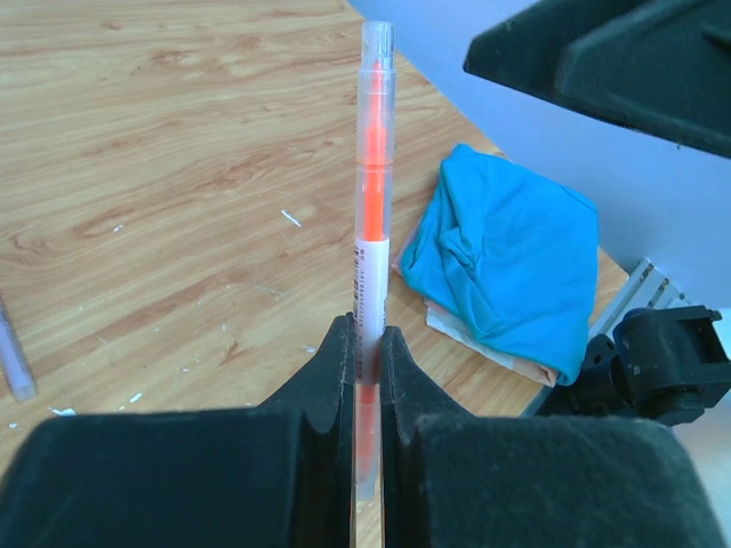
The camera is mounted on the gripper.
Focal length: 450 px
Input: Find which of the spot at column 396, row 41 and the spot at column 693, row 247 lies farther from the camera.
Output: the spot at column 396, row 41
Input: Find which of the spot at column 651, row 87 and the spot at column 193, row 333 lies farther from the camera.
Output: the spot at column 193, row 333
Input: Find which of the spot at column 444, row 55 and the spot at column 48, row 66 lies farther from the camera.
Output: the spot at column 444, row 55
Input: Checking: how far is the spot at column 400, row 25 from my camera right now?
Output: 30.1 inches
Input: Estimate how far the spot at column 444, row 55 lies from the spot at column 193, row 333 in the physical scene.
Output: 24.3 inches
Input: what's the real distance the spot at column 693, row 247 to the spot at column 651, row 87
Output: 25.0 inches
